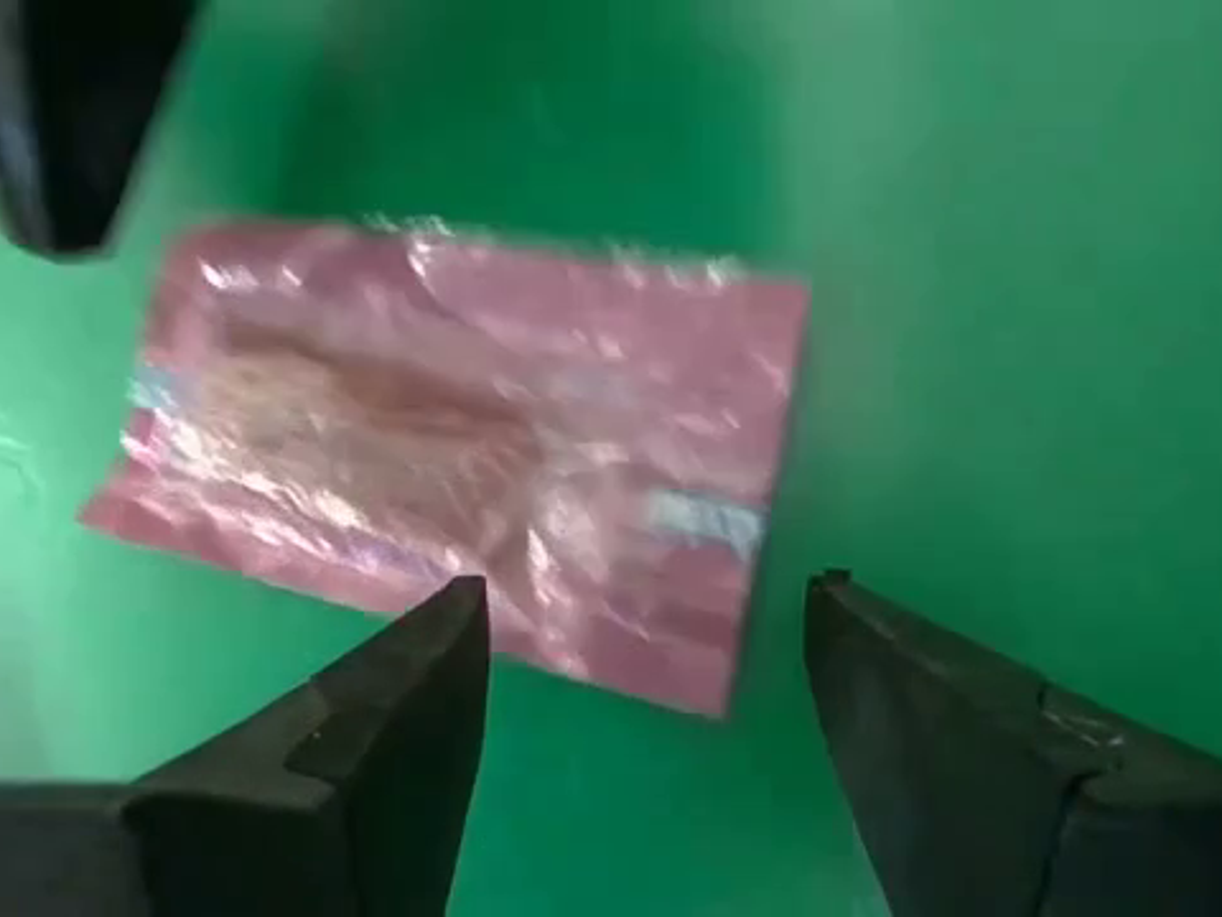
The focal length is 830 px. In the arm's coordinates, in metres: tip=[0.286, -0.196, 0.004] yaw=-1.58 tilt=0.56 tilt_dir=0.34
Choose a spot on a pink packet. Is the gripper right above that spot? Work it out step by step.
Pink packet: pixel (441, 406)
Going straight down, the gripper lands at: (656, 610)
Error right in the image ≈ -0.032 m
Error up in the image ≈ 0.032 m
Image right, in the arm's axes = (cos(yaw), sin(yaw)) = (cos(-1.58), sin(-1.58)) = (-0.009, -1.000)
Image up, in the arm's axes = (-sin(yaw), cos(yaw)) = (1.000, -0.009)
Move = error right × image right + error up × image up = -0.032 × (-0.009, -1.000) + 0.032 × (1.000, -0.009) = (0.032, 0.032) m
Target = tip + move = (0.286, -0.196) + (0.032, 0.032) = (0.318, -0.164) m
Length of the move = √(0.032² + 0.032²) = 0.045 m
Lined up (within 0.02 m)? 0.045 ≥ 0.02, so no
